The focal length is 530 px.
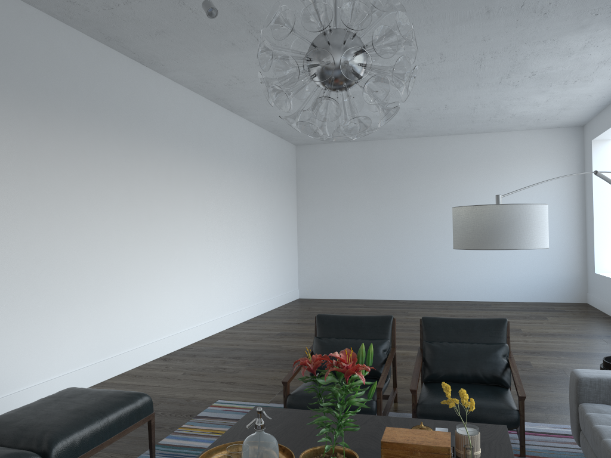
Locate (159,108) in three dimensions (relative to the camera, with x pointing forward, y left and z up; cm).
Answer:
(606, 167, 138)

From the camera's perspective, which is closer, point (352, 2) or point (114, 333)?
point (352, 2)

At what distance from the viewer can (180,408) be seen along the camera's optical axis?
416 cm

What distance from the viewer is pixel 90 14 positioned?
4432 millimetres

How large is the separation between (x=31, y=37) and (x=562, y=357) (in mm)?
5846

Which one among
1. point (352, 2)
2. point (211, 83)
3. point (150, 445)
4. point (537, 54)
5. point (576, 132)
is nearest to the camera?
point (352, 2)

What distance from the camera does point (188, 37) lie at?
4992 millimetres

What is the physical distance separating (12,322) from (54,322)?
441mm

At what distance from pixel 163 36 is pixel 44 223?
2.03 meters

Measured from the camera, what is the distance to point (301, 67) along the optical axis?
66.3 inches

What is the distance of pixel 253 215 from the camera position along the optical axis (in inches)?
346

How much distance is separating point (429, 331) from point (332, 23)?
2812 mm

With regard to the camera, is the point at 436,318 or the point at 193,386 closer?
the point at 436,318

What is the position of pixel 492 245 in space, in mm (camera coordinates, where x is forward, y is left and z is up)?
(2343, -828, -73)

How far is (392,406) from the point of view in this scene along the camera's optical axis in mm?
4110

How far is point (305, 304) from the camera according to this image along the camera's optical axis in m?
10.2

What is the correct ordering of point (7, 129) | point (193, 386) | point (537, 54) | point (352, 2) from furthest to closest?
point (537, 54) > point (193, 386) > point (7, 129) > point (352, 2)

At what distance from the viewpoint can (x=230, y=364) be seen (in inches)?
218

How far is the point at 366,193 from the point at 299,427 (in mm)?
8432

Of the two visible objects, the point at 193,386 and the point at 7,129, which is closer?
the point at 7,129

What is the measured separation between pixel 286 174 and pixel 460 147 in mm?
3433

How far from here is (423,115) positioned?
8.50 meters

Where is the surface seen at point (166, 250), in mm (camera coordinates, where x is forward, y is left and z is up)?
(6139, 1610, -253)
